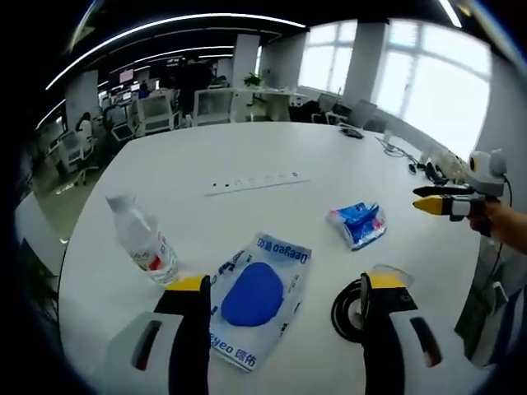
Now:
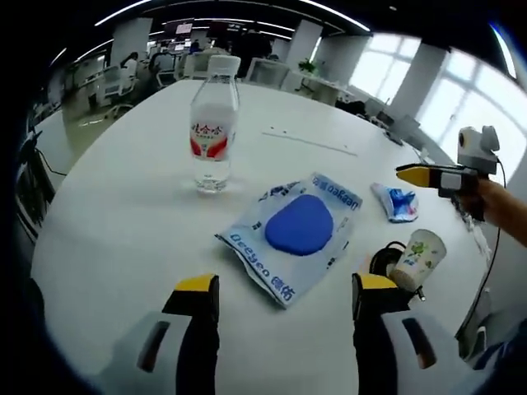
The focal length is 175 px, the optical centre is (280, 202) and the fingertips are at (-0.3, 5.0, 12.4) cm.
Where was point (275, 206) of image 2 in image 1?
[226, 285]
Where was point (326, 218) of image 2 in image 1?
[275, 283]
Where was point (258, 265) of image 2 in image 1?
[222, 345]
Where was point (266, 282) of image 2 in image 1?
[231, 357]
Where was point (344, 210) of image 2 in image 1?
[293, 266]
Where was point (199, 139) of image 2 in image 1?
[139, 262]
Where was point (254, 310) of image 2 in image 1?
[226, 379]
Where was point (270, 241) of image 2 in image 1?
[228, 320]
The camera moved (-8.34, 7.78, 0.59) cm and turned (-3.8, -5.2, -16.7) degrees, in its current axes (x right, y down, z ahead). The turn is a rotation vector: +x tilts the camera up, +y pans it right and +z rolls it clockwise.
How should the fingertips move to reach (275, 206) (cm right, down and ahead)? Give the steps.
In image 1: (226, 285)
Lens distortion: too large to triangulate
Estimated depth ~ 23.8 cm
Right of the camera = (x - centre x) * depth / focal length = (275 - 280) * 23.8 / 175 = -0.7 cm
Down from the camera = (y - centre y) * depth / focal length = (206 - 202) * 23.8 / 175 = 0.5 cm
From the fingertips = (right, down, depth) - fingertips = (-0.7, 0.5, 23.8) - (-0.3, 5.0, 12.4) = (-0.4, -4.5, 11.4) cm
Is that point where the fingertips would close? no
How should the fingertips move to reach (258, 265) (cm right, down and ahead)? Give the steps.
In image 1: (222, 345)
Lens distortion: too large to triangulate
Estimated depth ~ 16.5 cm
Right of the camera ~ -2.1 cm
Down from the camera ~ 6.3 cm
From the fingertips = (right, down, depth) - fingertips = (-2.1, 6.3, 16.5) - (-0.3, 5.0, 12.4) = (-1.8, 1.3, 4.1) cm
Is that point where the fingertips would close? no
